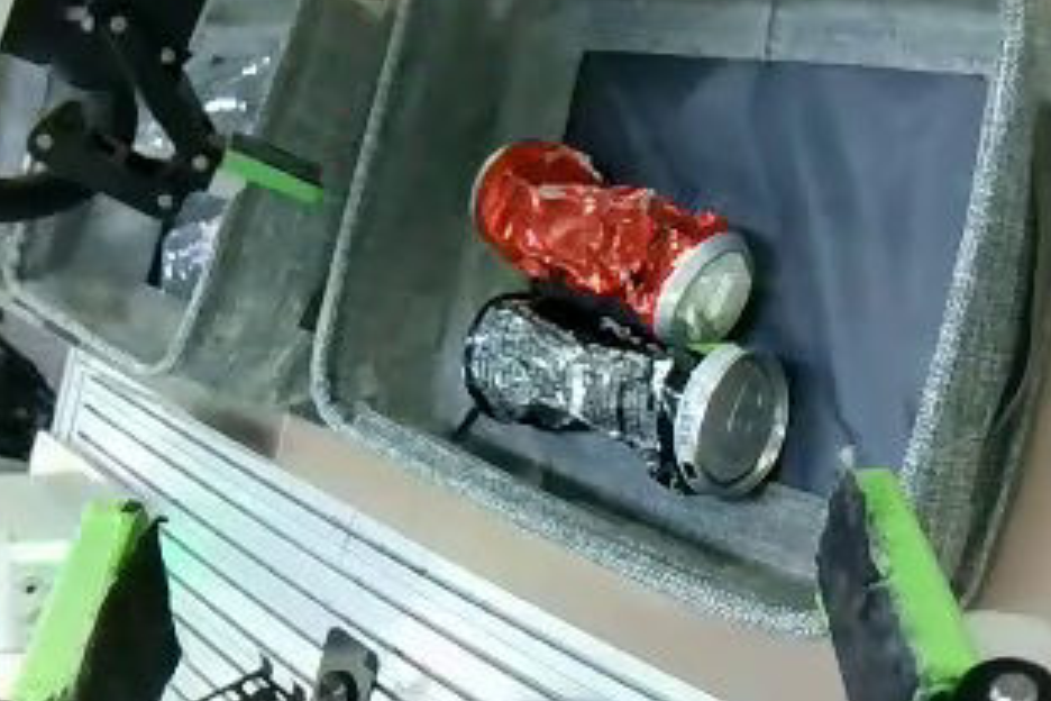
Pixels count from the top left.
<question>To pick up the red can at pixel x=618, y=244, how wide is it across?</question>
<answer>roughly 4.5cm</answer>
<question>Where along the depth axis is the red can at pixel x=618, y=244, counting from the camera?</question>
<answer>roughly 46.5cm</answer>
